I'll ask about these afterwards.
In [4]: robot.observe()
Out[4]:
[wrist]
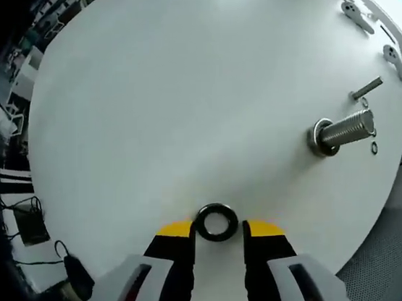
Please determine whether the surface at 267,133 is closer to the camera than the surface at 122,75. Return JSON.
{"estimate": true}
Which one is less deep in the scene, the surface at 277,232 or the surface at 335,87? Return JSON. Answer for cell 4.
{"estimate": "surface at 277,232"}
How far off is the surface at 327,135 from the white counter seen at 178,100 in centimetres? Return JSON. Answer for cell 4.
{"estimate_cm": 14.0}
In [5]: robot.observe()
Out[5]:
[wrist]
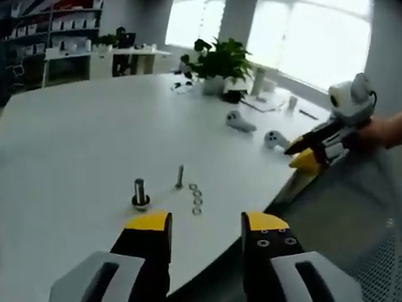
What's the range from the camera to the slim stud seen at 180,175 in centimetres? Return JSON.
{"estimate_cm": 38.3}
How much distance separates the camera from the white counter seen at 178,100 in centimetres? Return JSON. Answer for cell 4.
{"estimate_cm": 14.2}
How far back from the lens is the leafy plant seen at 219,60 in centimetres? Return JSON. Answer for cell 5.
{"estimate_cm": 94.3}
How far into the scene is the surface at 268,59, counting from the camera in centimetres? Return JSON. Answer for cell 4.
{"estimate_cm": 13.9}
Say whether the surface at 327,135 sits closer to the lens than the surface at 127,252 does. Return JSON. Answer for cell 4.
{"estimate": true}
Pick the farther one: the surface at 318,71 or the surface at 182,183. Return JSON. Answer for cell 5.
{"estimate": "surface at 318,71"}
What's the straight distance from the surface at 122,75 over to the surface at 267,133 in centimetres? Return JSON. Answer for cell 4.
{"estimate_cm": 18.1}
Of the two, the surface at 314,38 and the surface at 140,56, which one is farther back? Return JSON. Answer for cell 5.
{"estimate": "surface at 140,56"}
